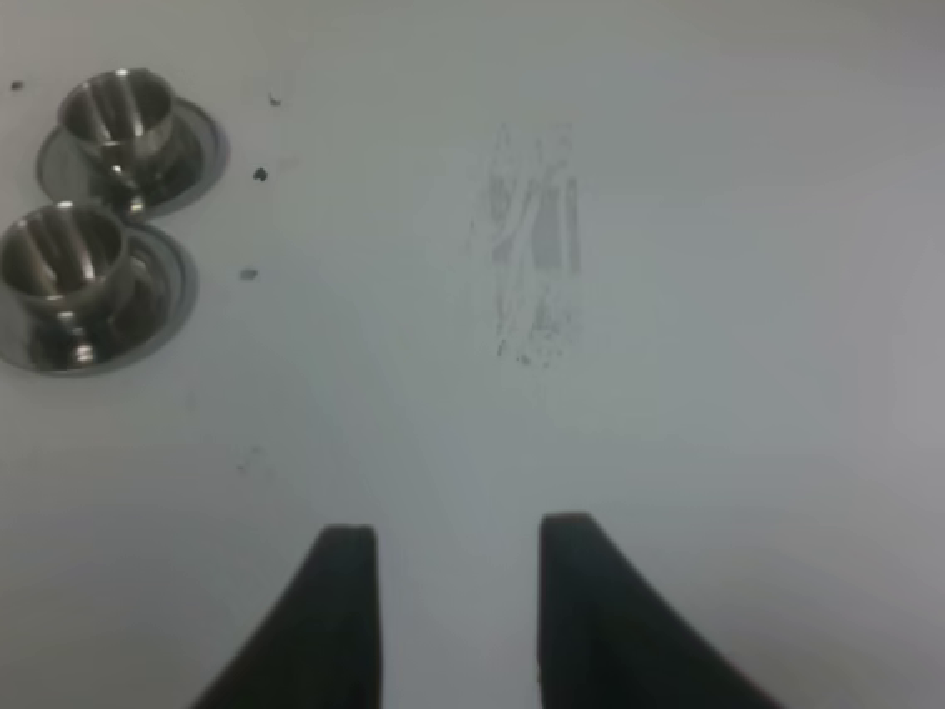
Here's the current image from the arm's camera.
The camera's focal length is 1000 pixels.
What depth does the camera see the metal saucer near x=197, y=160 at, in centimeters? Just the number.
53.3
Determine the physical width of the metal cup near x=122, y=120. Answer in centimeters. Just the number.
5.9
